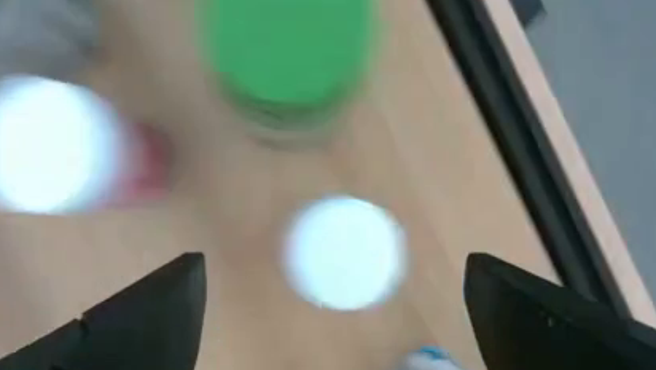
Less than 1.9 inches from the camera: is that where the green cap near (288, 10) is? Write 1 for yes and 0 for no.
0
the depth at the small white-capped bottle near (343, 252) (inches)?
5.9 inches
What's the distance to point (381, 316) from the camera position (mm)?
217 millimetres
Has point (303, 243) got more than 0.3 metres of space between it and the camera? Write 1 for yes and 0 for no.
0
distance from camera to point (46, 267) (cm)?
25.3 centimetres
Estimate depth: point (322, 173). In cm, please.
21.6 centimetres
